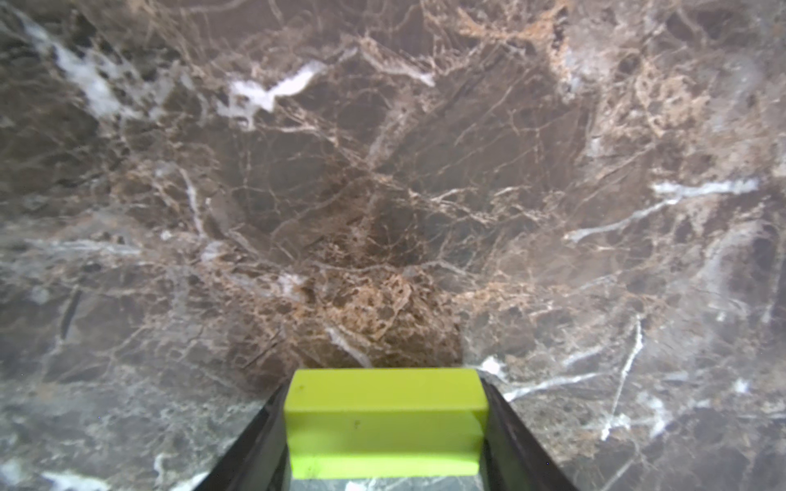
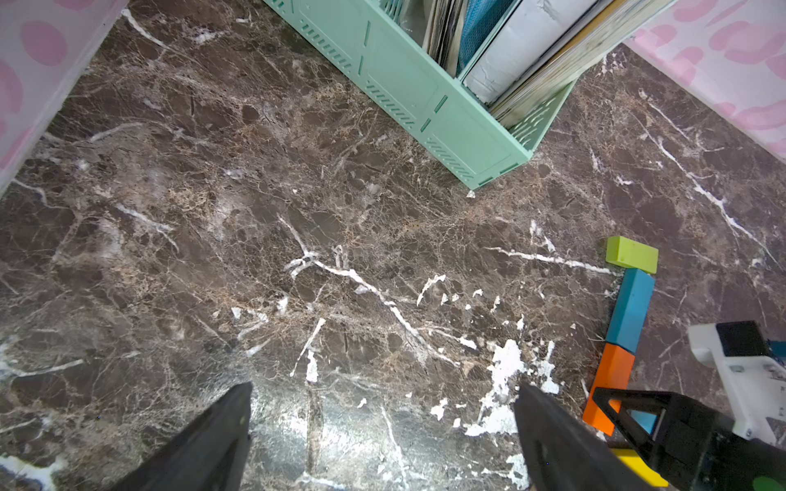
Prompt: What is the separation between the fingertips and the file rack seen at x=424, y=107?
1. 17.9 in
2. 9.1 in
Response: 2.

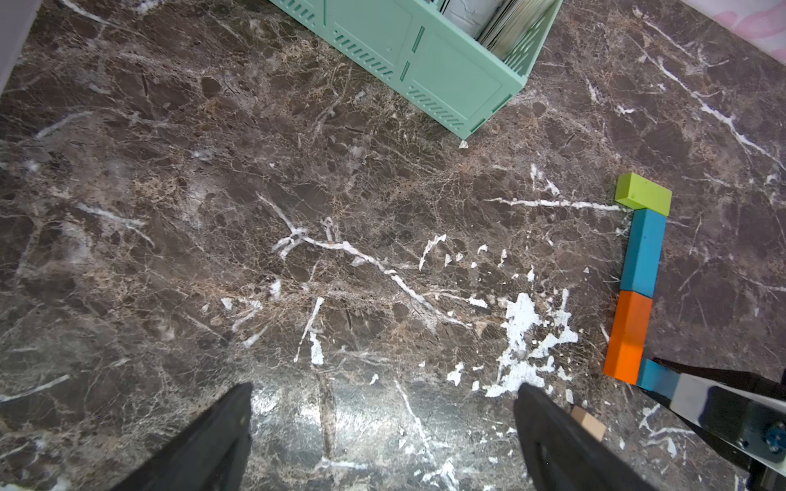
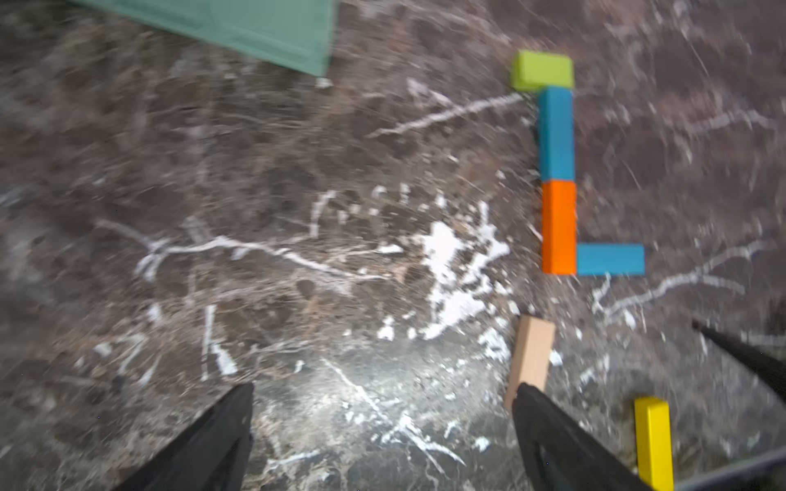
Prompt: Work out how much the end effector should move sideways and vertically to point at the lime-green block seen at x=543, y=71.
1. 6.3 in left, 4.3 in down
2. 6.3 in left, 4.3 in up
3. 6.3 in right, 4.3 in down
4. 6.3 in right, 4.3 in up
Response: 4.

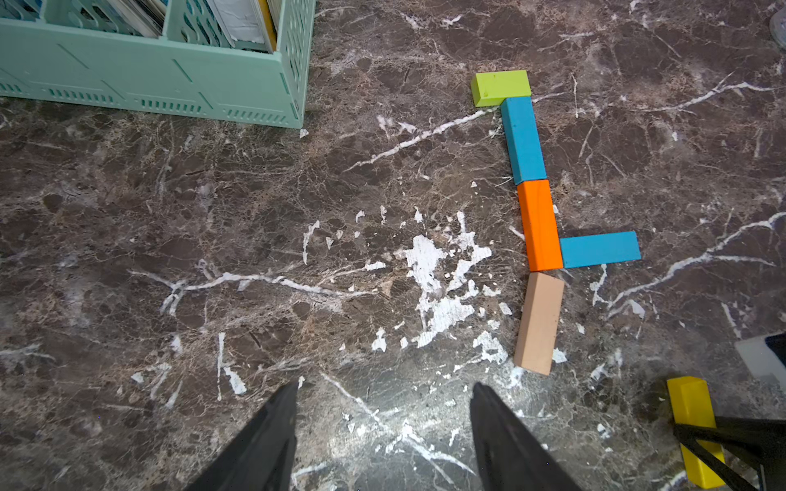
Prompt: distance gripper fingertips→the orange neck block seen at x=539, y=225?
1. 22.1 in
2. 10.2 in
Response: 2.

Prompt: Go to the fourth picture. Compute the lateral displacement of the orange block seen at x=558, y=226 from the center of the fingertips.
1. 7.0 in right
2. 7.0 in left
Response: 1.

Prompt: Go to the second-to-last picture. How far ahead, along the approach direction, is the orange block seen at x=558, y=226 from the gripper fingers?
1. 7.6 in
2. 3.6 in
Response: 1.

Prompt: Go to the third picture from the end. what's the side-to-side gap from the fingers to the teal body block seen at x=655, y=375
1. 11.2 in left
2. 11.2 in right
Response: 2.

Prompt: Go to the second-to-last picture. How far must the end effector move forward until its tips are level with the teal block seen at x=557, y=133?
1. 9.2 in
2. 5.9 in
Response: 1.

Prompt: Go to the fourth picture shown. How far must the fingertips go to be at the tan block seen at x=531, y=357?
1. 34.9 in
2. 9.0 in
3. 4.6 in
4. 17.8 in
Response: 2.

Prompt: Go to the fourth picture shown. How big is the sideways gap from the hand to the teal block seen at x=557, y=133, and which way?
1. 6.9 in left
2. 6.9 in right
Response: 2.

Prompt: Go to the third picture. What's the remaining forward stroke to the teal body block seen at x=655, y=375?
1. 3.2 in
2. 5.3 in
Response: 2.

